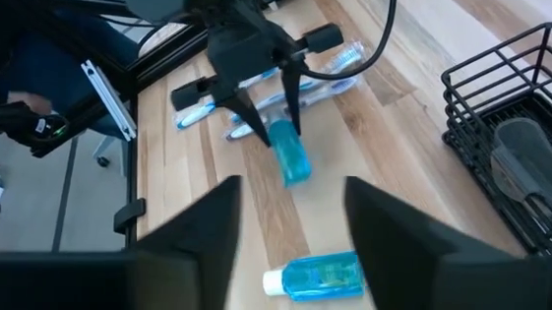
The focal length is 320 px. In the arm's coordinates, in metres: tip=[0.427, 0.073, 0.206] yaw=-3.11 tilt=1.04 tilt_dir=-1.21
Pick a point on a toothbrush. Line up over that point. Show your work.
Toothbrush: pixel (202, 111)
Going straight down, the gripper lands at: (400, 283)
Error right in the picture ≈ -0.229 m
Error up in the picture ≈ 0.256 m
Picture right, in the arm's axes = (cos(yaw), sin(yaw)) = (cos(-3.11), sin(-3.11)) = (-1.000, -0.032)
Picture up, in the arm's axes = (-sin(yaw), cos(yaw)) = (0.032, -1.000)
Move = error right × picture right + error up × picture up = -0.229 × (-1.000, -0.032) + 0.256 × (0.032, -1.000) = (0.237, -0.249) m
Goal = tip + move = (0.427, 0.073) + (0.237, -0.249) = (0.664, -0.176) m
Length of the move = √(0.237² + (-0.249)²) = 0.344 m
Lined up to begin with (within 0.02 m)? 0.344 ≥ 0.02, so no
